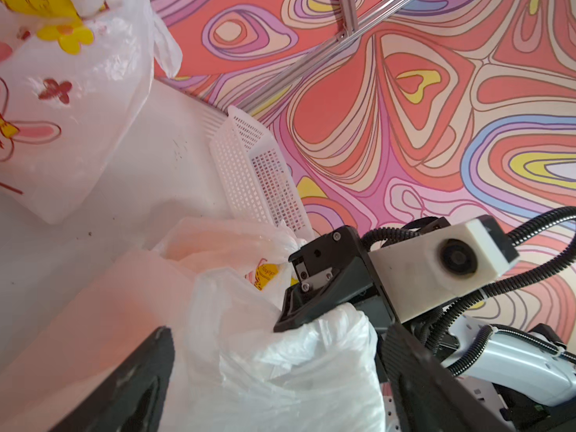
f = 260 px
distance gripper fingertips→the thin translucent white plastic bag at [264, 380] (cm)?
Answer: Something like 3.9cm.
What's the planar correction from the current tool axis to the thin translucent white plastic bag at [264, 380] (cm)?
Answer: Shift 0.6cm left and 3.7cm down.
